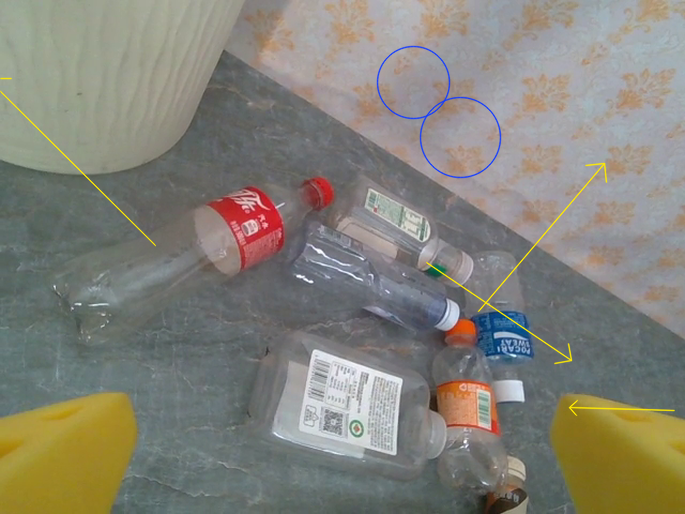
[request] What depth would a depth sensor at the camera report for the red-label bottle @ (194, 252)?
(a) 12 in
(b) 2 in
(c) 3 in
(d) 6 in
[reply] a
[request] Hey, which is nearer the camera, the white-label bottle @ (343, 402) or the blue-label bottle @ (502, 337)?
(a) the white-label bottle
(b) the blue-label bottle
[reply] a
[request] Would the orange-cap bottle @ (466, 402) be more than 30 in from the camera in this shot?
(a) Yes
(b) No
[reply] b
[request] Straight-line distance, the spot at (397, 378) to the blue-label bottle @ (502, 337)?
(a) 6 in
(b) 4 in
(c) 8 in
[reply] a
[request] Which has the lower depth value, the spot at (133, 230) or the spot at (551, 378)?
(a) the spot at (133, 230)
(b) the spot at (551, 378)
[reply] a
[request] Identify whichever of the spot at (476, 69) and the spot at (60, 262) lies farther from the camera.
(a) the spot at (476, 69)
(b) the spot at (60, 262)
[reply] a
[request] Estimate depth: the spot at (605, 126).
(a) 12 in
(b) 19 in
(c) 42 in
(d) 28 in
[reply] b
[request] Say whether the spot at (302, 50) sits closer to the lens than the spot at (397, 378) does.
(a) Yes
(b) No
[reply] b
